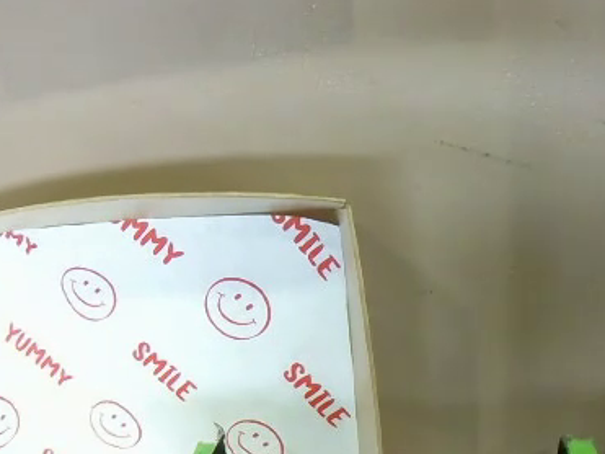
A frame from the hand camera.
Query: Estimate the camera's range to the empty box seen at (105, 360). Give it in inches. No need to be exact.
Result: 7 inches
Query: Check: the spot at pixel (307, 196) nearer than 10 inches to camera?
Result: yes
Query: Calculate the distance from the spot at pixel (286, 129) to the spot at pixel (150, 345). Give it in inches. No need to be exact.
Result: 3 inches
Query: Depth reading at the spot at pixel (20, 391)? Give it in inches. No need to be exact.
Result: 7 inches
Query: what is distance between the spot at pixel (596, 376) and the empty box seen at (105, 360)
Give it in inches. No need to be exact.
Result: 5 inches
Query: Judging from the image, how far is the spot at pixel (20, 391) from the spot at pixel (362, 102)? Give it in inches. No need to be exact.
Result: 5 inches
